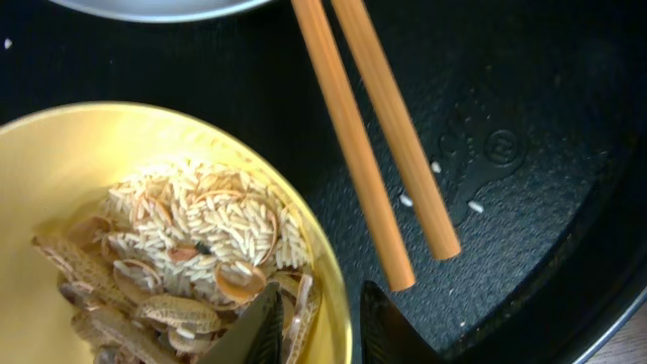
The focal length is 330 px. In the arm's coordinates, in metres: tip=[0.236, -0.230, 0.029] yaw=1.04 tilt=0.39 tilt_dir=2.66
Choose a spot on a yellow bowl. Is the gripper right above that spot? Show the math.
Yellow bowl: at (75, 146)
Where the gripper would land: (321, 282)
Offset right in the picture ~ -0.080 m
Offset up in the picture ~ 0.043 m
Picture right, in the arm's axes = (cos(yaw), sin(yaw)) = (cos(1.04), sin(1.04)) = (0.506, 0.862)
Picture up, in the arm's axes = (-sin(yaw), cos(yaw)) = (-0.862, 0.506)
Move = offset right * picture right + offset up * picture up = -0.080 * (0.506, 0.862) + 0.043 * (-0.862, 0.506) = (-0.078, -0.047) m
New position = tip + move = (0.236, -0.230) + (-0.078, -0.047) = (0.158, -0.277) m
Length of the move = sqrt((-0.078)**2 + (-0.047)**2) = 0.091 m
Lined up (within 0.02 m)? 0.091 >= 0.02, so no
